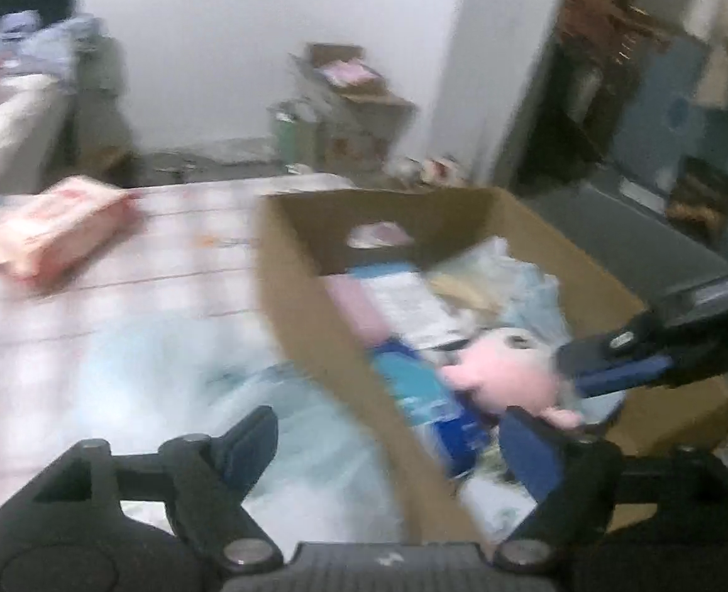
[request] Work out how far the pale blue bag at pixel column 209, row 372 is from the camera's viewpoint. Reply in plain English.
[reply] Somewhere near 244 mm.
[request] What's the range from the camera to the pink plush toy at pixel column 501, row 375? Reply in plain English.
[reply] Estimated at 345 mm.
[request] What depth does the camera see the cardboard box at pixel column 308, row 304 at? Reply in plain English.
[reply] 315 mm, roughly.
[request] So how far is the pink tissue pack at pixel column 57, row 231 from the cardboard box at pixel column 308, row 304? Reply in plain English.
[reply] Straight line: 315 mm.
